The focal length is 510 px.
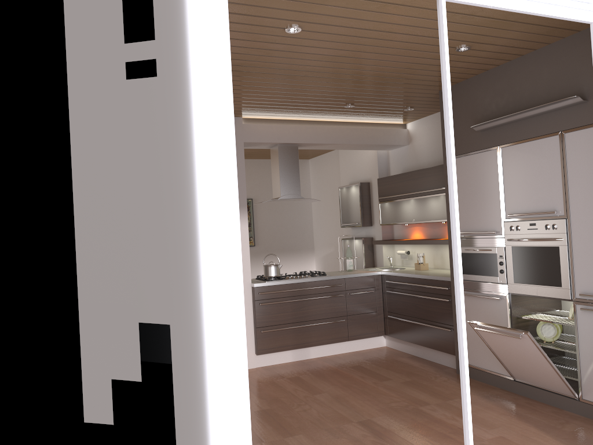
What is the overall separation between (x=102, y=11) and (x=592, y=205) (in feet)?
10.8

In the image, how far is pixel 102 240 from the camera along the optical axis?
1718 millimetres

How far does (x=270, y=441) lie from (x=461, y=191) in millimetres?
2732

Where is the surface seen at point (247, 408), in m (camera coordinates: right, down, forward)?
(-0.18, 0.70, 1.92)

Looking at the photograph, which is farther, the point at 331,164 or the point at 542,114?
the point at 331,164

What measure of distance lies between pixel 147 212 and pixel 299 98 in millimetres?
3366

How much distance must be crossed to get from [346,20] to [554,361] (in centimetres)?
323

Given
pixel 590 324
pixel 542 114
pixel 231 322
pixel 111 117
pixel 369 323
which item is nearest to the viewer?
pixel 111 117

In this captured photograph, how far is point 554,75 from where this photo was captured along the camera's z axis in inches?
148

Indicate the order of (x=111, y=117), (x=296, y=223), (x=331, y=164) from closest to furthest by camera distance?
(x=111, y=117) < (x=331, y=164) < (x=296, y=223)

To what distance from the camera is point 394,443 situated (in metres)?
3.39

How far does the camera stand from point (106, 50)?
1748 mm

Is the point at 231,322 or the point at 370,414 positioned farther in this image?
the point at 370,414

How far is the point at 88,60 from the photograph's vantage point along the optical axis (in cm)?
172

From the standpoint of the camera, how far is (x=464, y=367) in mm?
2340

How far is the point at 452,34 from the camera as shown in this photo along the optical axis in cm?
347

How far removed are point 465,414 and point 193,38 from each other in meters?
1.99

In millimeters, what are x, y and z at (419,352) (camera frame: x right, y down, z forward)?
(1330, 1399, 5549)

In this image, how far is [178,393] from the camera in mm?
1797

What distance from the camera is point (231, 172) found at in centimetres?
194

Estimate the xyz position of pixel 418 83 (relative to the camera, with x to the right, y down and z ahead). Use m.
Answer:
(1.10, -1.25, 4.61)

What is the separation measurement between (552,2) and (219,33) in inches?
71.7
